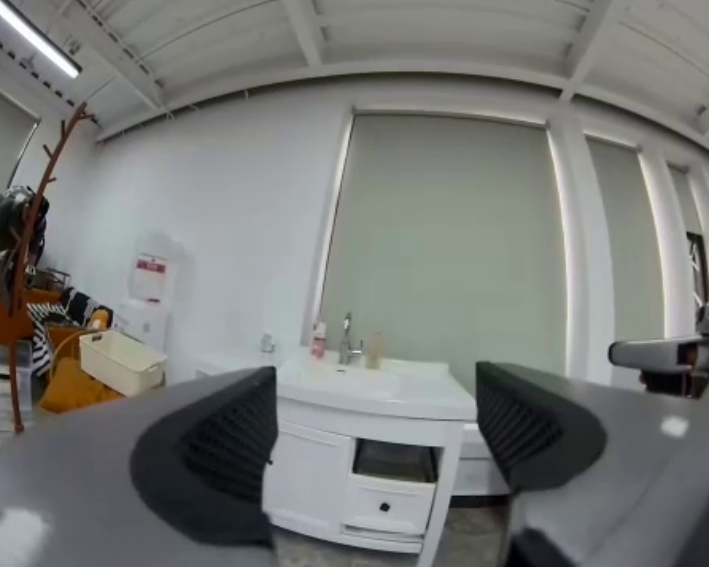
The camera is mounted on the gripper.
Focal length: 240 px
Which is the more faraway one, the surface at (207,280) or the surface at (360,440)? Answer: the surface at (207,280)
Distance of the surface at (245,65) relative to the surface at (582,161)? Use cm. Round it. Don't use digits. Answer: two hundred seventy-seven centimetres
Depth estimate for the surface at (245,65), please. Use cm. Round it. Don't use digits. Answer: one hundred forty-five centimetres
